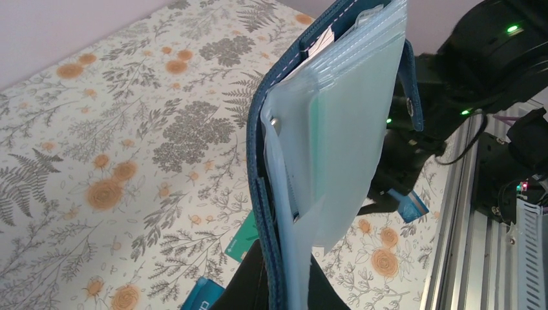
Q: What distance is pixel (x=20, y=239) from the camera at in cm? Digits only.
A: 33.3
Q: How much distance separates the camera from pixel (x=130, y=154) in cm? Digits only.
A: 42.1
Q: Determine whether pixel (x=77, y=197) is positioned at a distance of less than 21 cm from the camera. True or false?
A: False.
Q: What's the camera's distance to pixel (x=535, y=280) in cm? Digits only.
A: 41.3
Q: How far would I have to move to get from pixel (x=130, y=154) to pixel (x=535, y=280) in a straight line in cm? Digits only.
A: 63.4
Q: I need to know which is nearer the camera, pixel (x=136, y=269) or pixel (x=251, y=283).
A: pixel (x=251, y=283)
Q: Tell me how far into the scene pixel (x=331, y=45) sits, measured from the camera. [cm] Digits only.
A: 8.3
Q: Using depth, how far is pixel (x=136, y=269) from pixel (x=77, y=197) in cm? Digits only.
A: 13.1
